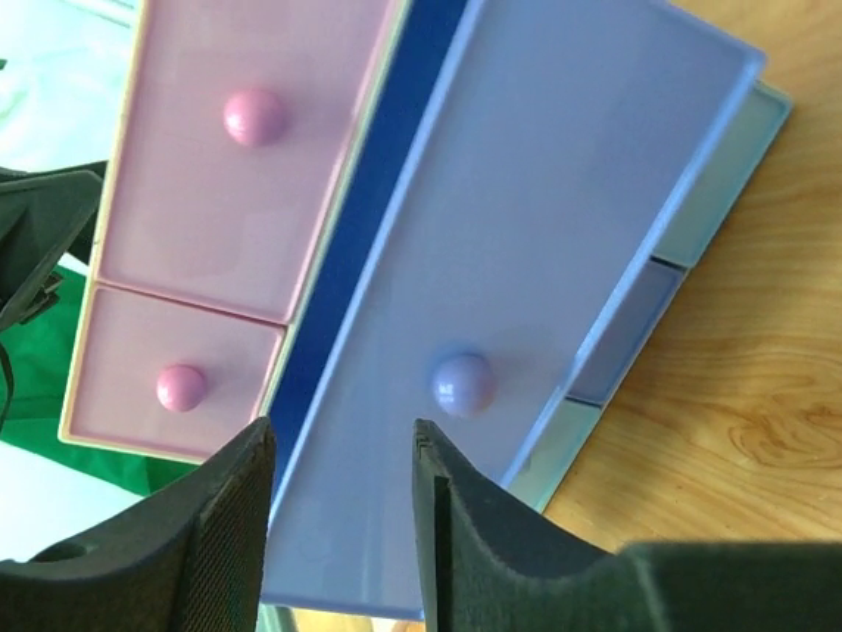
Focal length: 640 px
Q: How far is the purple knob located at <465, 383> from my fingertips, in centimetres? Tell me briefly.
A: Close to 5.3 centimetres.
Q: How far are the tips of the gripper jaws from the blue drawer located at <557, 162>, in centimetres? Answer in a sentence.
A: The blue drawer located at <557, 162> is 9.0 centimetres away.
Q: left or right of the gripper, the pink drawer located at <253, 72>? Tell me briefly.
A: The pink drawer located at <253, 72>? left.
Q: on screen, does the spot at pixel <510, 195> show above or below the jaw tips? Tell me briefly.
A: The spot at pixel <510, 195> appears above the jaw tips in the shot.
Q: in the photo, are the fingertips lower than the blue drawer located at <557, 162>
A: Yes.
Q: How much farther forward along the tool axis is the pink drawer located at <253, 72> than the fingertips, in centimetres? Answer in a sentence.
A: That'd be 13.4 centimetres.
